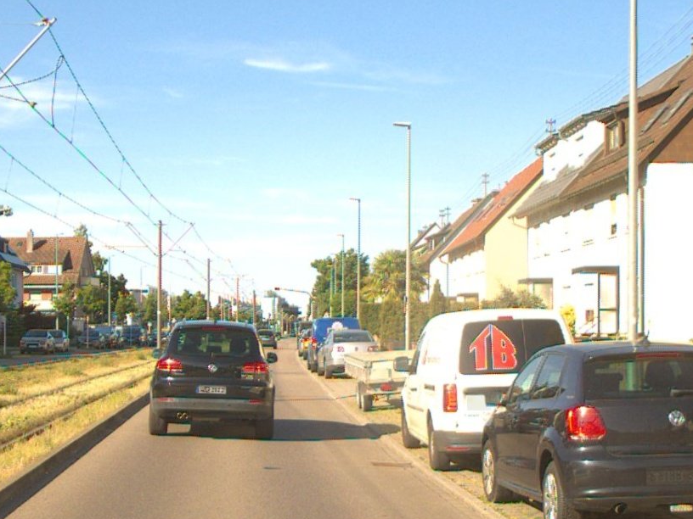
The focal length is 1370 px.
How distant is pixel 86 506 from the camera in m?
12.0

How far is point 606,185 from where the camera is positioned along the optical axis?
4662cm

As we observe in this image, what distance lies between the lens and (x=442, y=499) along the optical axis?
13426 millimetres

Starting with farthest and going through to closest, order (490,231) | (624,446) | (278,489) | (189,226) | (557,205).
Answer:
(189,226) > (490,231) > (557,205) > (278,489) > (624,446)

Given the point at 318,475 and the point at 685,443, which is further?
the point at 318,475

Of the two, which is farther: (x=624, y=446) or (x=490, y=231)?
(x=490, y=231)

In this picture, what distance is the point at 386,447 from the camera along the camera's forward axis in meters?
19.5

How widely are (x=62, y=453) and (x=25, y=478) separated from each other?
2653 millimetres

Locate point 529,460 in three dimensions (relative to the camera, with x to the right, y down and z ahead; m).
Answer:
(1.53, 1.60, 11.51)

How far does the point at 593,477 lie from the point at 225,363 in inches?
378

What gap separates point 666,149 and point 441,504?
3061 centimetres

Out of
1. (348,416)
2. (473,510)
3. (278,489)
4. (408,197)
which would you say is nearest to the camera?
(473,510)

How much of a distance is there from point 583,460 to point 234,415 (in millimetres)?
9443

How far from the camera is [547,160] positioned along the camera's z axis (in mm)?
59128

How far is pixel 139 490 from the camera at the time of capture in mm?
13328

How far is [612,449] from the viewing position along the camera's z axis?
10099 millimetres

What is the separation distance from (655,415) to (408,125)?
41.3 meters

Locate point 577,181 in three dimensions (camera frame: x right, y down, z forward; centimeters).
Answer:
(834, -268, 5061)

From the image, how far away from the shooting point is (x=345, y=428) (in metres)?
22.5

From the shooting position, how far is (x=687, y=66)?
5112 centimetres

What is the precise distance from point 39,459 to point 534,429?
6863 mm

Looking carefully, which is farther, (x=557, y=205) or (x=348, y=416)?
(x=557, y=205)

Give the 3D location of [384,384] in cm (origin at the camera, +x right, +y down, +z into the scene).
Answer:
(71, 224, 2569)
